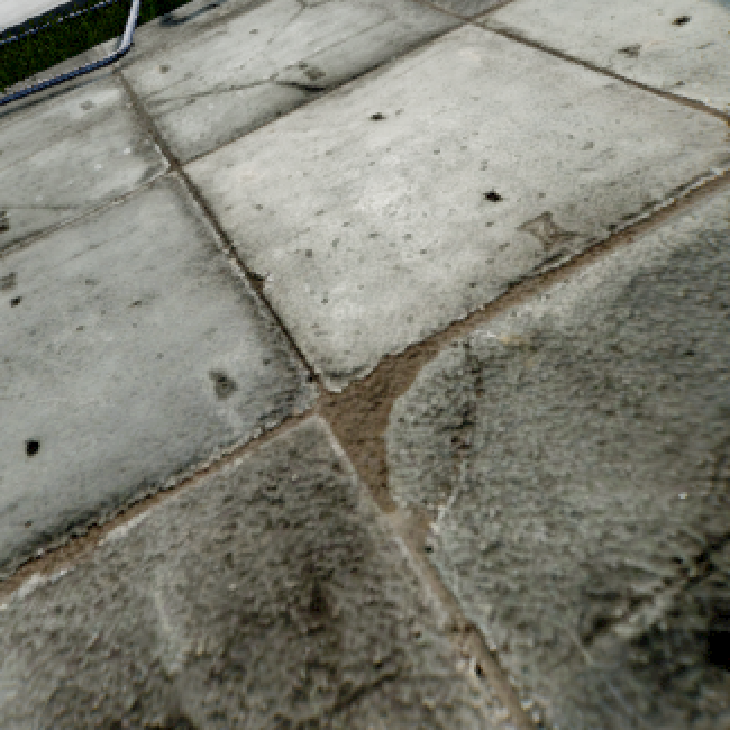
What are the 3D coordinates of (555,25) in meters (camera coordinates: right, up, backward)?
(1.00, 1.80, -3.67)

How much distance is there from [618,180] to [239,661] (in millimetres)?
2064

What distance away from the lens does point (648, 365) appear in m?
2.09

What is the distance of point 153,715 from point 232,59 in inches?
161

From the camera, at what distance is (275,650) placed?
182 centimetres

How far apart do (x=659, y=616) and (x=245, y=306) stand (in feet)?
5.70

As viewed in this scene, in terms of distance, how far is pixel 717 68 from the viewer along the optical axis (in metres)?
2.99

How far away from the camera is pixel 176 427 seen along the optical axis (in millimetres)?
2419

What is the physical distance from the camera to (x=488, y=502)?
1934 mm

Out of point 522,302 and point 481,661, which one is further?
point 522,302

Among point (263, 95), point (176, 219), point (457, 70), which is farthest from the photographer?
point (263, 95)

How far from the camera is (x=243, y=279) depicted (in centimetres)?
289

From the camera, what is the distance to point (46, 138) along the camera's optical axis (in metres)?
4.59

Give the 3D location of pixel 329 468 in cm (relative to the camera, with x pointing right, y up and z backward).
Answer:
(-11, -29, -214)

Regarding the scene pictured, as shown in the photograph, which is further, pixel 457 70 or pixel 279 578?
pixel 457 70

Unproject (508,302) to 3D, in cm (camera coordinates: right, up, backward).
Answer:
(47, 22, -240)

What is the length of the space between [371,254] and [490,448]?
40.6 inches

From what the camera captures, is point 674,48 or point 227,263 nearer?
point 227,263

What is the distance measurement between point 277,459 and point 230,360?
519mm

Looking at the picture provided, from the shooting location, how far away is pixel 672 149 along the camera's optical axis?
2.71 m

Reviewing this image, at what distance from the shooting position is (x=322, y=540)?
1989 mm

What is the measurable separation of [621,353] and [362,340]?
0.82 metres

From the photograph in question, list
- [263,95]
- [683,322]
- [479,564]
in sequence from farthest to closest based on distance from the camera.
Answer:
[263,95] > [683,322] > [479,564]
